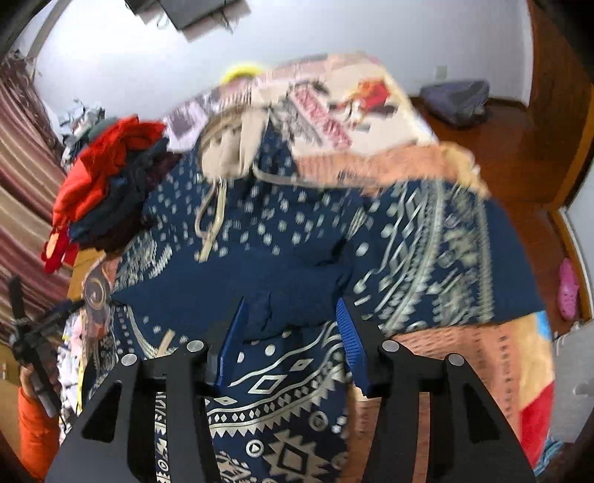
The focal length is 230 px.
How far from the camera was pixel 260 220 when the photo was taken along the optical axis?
286 millimetres

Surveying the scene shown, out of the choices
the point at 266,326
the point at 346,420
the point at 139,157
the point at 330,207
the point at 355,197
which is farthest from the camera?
the point at 139,157

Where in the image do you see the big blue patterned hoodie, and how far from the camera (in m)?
[282, 238], 0.265 m

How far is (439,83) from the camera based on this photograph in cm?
86.8

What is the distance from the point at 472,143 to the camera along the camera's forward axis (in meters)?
0.840

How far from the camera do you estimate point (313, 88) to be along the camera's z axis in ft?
1.548

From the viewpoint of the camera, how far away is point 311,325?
0.153m

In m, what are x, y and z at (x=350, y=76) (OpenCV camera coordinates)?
(0.156, -0.437, 0.459)

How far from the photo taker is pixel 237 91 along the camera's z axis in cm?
55.5

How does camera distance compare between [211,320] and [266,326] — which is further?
[211,320]

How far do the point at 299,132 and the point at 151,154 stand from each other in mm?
299

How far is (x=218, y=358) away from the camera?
0.071 metres

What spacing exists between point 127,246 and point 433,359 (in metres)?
0.487

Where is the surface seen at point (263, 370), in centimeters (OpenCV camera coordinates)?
(-1.8, 8.4, 13.9)

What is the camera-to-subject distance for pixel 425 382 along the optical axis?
59 millimetres

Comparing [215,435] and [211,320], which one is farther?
[211,320]

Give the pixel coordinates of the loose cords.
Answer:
(212, 219)

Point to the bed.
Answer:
[483, 357]

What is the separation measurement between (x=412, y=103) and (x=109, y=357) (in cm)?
176.6

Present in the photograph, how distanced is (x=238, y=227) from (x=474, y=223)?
10.59 inches
